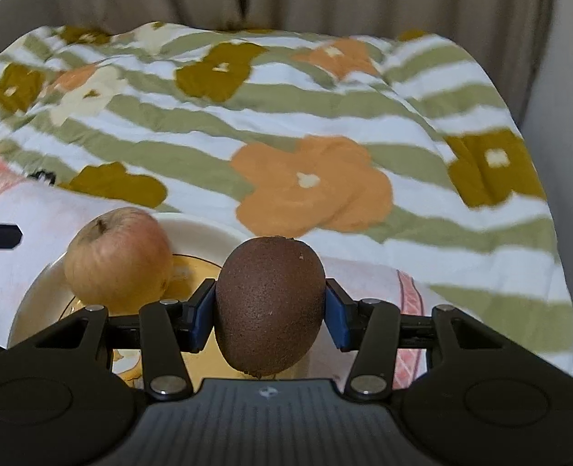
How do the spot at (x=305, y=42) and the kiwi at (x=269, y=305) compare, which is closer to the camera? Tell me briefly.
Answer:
The kiwi at (x=269, y=305), I think.
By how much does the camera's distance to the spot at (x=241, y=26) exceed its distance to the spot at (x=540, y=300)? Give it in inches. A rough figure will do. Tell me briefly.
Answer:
Around 27 in deeper.
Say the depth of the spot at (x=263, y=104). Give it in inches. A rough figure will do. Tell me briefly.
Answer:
27 in.
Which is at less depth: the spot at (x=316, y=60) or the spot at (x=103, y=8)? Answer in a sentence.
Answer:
That's the spot at (x=316, y=60).
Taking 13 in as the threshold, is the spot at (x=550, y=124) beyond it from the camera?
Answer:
Yep
